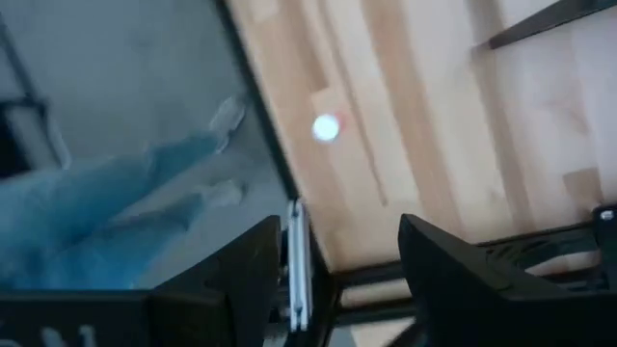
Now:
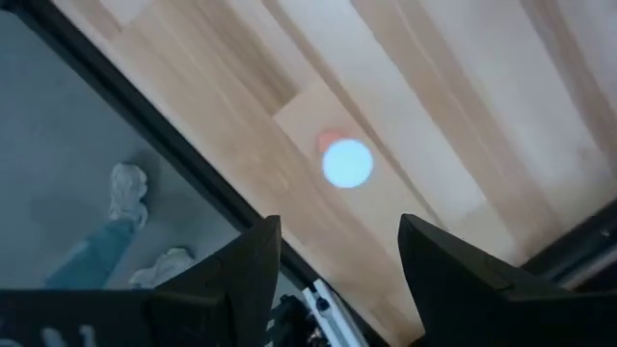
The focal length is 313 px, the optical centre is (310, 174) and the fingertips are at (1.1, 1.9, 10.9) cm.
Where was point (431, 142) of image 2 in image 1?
[394, 144]
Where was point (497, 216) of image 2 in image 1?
[423, 210]
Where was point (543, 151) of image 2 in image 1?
[464, 179]
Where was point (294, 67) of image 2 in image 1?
[330, 72]
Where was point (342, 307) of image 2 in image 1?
[306, 221]
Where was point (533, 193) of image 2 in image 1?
[450, 203]
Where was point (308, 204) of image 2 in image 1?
[310, 150]
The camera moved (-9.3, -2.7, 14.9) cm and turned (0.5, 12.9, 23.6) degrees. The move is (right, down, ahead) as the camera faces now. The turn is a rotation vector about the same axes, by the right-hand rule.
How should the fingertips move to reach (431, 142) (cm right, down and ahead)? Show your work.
In image 1: (394, 144)
Lens distortion: small
Without the rotation = (394, 144) rotated by (-0.5, -12.9, -23.6) degrees = (306, 131)
Disparity in x = 306 − 431 = -125 px
Pixels from centre = 306 − 310 = -4 px
Depth = (focal length × move right − pixels from centre × move ahead) / disparity = (313 × (-9.3) − (-4) × 14.9) / (-125) = (-2910.9 − (-59.6)) / (-125) = -2851.3 / (-125) = 22.8 cm
Right of the camera = (x − centre x) × depth / focal length = (431 − 310) × 22.8 / 313 = 8.8 cm
Down from the camera = (y − centre y) × depth / focal length = (142 − 174) × 22.8 / 313 = -2.3 cm
Offset = (right, down, depth) − fingertips = (8.8, -2.3, 22.8) − (1.1, 1.9, 10.9) = (7.7, -4.2, 11.9) cm
Between the fingers? no
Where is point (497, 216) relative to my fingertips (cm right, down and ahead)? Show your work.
In image 1: (423, 210)
Lens distortion: small
Without the rotation = (423, 210) rotated by (-0.5, -12.9, -23.6) degrees = (355, 179)
Disparity in x = 355 − 497 = -142 px
Pixels from centre = 355 − 310 = 45 px
Depth = (focal length × move right − pixels from centre × move ahead) / disparity = (313 × (-9.3) − 45 × 14.9) / (-142) = (-2910.9 − 670.5) / (-142) = -3581.4 / (-142) = 25.2 cm
Right of the camera = (x − centre x) × depth / focal length = (497 − 310) × 25.2 / 313 = 15.1 cm
Down from the camera = (y − centre y) × depth / focal length = (216 − 174) × 25.2 / 313 = 3.4 cm
Offset = (right, down, depth) − fingertips = (15.1, 3.4, 25.2) − (1.1, 1.9, 10.9) = (14.0, 1.5, 14.3) cm
Between the fingers? no
